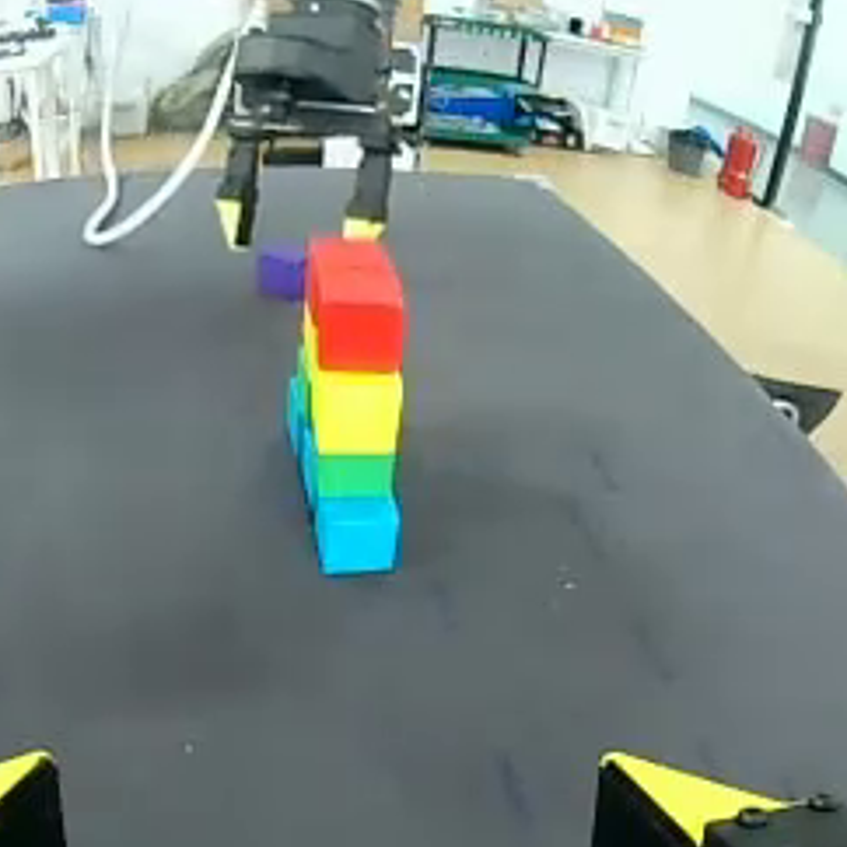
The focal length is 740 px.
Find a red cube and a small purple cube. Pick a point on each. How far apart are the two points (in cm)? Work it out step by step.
Red cube: at (358, 313), depth ≈ 25.8 cm
Small purple cube: at (281, 267), depth ≈ 49.8 cm
Gap in the image plane ≈ 11.3 cm
Depth gap = 49.8 - 25.8 = 24.0 cm
Straight-line distance = √(gap in the image plane² + depth gap²) = √(11.3² + 24.0²) = 26.5 cm
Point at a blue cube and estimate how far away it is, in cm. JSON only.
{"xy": [358, 530], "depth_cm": 30.4}
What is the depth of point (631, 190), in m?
3.459
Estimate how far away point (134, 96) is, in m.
3.506
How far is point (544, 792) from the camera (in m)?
0.242
